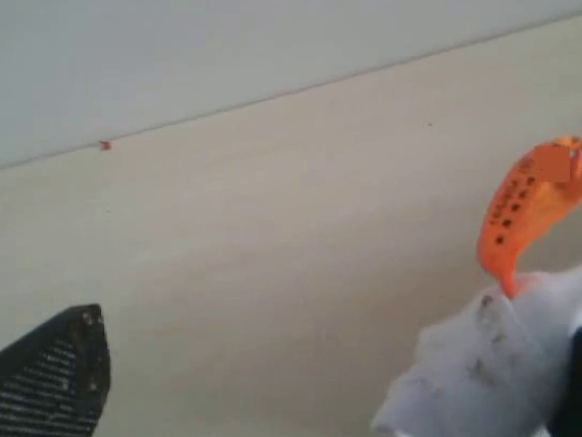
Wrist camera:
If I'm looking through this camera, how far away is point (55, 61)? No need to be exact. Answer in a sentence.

Point (55, 61) lies at roughly 29 centimetres from the camera.

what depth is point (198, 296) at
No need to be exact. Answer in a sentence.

The camera sees point (198, 296) at a depth of 29 centimetres.

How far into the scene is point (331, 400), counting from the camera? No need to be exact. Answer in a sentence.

Point (331, 400) lies at roughly 25 centimetres from the camera.

